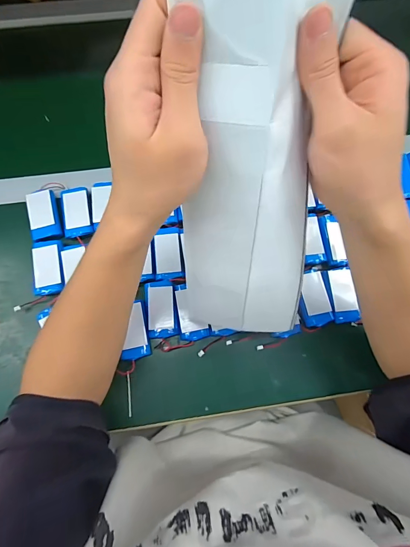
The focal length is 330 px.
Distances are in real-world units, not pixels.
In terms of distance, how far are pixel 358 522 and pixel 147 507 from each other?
0.176m

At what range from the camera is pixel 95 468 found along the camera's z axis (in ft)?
0.981

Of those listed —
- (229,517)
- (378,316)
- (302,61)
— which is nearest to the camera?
(302,61)

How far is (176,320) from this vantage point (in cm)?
39.6

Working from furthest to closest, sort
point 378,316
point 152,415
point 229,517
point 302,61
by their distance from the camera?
1. point 152,415
2. point 378,316
3. point 229,517
4. point 302,61

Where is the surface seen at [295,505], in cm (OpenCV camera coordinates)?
(7.0, 17.7, 27.1)

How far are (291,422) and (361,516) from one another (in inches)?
9.23

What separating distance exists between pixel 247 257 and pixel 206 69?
139 mm

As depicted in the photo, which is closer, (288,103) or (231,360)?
(288,103)

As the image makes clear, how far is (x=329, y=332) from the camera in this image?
41.2 cm

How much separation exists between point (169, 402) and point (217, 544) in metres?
0.157

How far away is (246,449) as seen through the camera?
17.70 inches

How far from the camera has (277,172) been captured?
0.665 ft

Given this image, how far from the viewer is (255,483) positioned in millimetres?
312

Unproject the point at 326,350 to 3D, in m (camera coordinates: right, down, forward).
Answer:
(0.149, 0.092, 0.413)

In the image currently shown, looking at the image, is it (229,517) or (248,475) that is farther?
(248,475)

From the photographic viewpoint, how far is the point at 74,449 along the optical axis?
285 millimetres

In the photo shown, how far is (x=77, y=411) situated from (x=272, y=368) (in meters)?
0.223

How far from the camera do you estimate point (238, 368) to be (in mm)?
406

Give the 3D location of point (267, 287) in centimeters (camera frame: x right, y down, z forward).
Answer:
(5.5, 1.1, 28.7)

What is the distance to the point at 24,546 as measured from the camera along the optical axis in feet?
0.732

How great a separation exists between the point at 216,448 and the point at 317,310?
0.224 m

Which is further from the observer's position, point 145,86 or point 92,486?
point 92,486
